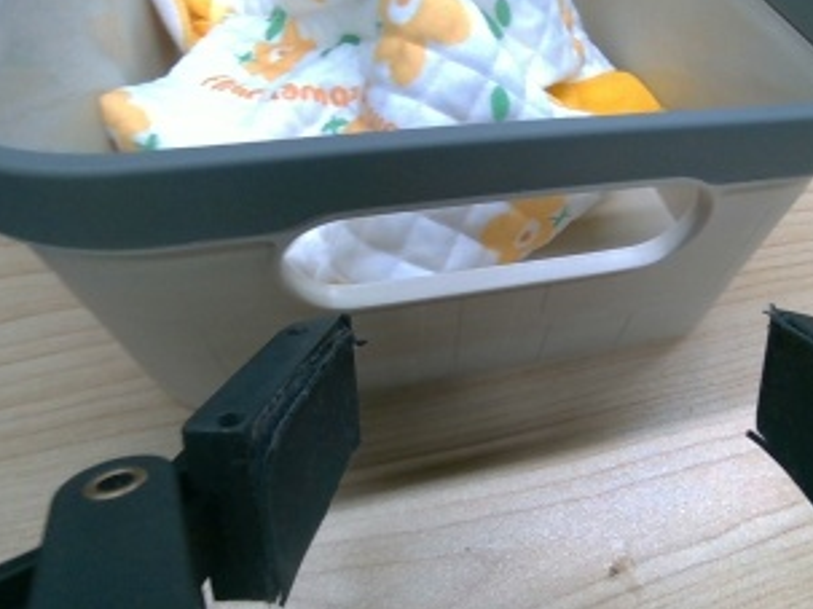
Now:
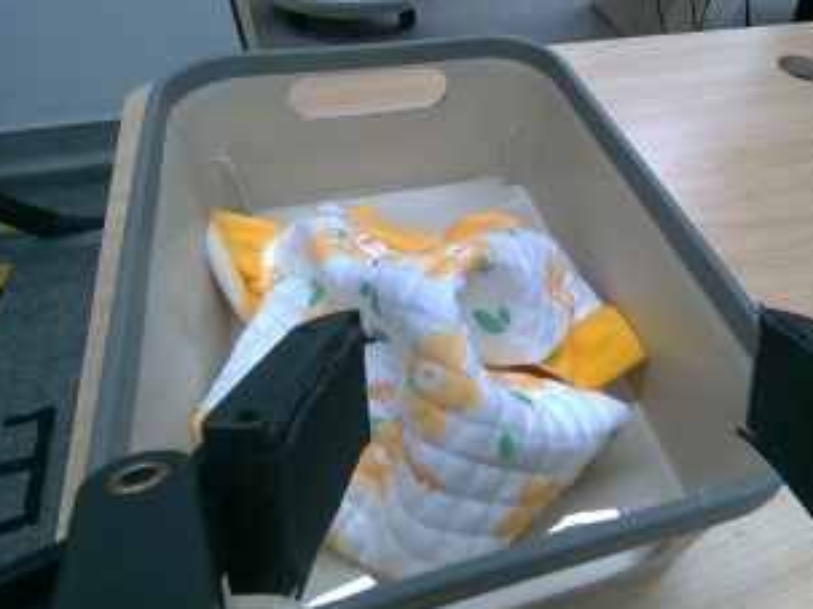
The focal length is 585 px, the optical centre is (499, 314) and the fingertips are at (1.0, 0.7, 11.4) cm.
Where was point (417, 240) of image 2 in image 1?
out of view
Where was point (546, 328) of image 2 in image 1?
[552, 43]
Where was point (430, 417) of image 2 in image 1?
[404, 56]
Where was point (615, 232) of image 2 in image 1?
out of view
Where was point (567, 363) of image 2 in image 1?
[574, 104]
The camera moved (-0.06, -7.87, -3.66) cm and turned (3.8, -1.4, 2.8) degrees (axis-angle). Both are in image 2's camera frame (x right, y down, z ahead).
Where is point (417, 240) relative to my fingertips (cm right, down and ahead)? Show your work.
Match in image 1: out of view, so can't triangulate
Estimated depth: about 27.1 cm
Right of the camera = (x - centre x) * depth / focal length = (417 - 499) * 27.1 / 585 = -3.8 cm
Down from the camera = (y - centre y) * depth / focal length = (240 - 314) * 27.1 / 585 = -3.4 cm
Offset = (right, down, depth) - fingertips = (-3.8, -3.4, 27.1) - (1.0, 0.7, 11.4) = (-4.8, -4.1, 15.7) cm
If I closed now, would that point be between the fingertips? no
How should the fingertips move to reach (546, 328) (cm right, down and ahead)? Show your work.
Match in image 1: (552, 43)
Lens distortion: small
With the camera's turn undone = (552, 43) rotated by (-3.8, 1.4, -2.8) degrees = (553, 86)
Shift in y = 86 - 328 = -242 px
Pixels from centre = 86 - 314 = -228 px
Depth = (focal length * move down - pixels from centre * move ahead) / shift = (585 * (-7.87) - (-228) * (-3.66)) / (-242) = (-4603.95 - 834.48) / (-242) = -5438.43 / (-242) = 22.5 cm
Right of the camera = (x - centre x) * depth / focal length = (546 - 499) * 22.5 / 585 = 1.8 cm
Down from the camera = (y - centre y) * depth / focal length = (328 - 314) * 22.5 / 585 = 0.5 cm
Offset = (right, down, depth) - fingertips = (1.8, 0.5, 22.5) - (1.0, 0.7, 11.4) = (0.8, -0.2, 11.1) cm
If I closed now, would that point be between the fingertips? no
